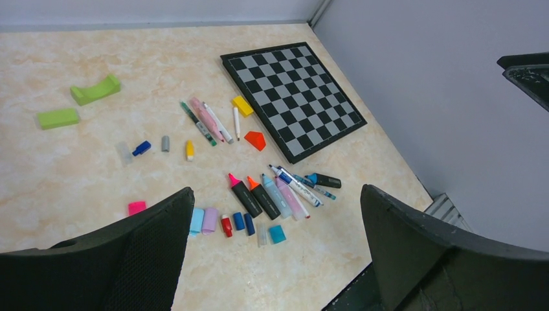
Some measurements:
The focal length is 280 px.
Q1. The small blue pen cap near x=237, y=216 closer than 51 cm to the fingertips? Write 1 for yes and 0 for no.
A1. 1

